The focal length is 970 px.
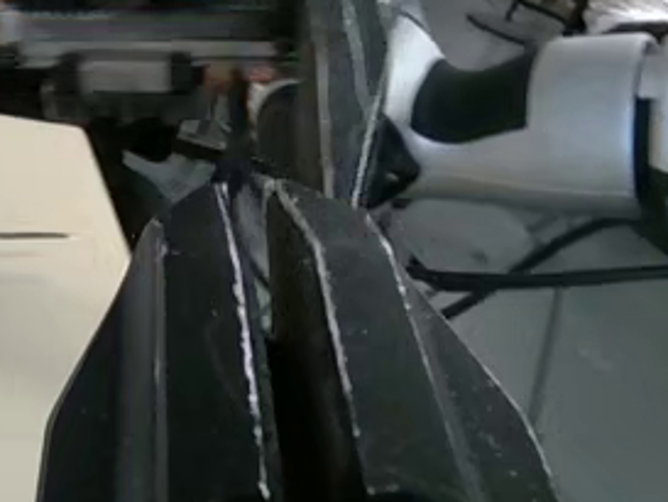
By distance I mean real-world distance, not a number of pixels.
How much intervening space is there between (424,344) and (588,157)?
28.8 cm

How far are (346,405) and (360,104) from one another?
0.369 ft

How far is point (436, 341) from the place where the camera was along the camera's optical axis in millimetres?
73

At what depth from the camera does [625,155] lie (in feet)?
1.115

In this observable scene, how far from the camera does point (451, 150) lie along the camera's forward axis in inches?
14.58

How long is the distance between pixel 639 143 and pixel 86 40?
21.4cm

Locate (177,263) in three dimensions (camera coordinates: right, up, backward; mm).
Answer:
(-13, -1, -76)

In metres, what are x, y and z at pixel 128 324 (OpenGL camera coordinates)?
(-0.015, -0.005, -0.072)

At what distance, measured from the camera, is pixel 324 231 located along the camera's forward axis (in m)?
0.082

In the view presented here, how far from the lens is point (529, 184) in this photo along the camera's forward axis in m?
0.359

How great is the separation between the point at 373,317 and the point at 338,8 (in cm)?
12.5

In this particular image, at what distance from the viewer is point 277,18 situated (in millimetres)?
192

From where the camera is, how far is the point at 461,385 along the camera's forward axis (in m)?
0.070

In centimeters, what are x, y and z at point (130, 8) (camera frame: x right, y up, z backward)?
(-4.1, 4.9, -18.8)

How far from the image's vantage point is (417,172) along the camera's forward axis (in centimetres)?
37.7

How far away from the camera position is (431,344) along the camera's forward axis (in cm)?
7.2

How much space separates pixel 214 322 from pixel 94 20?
0.434 ft

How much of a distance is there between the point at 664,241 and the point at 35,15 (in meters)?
0.242
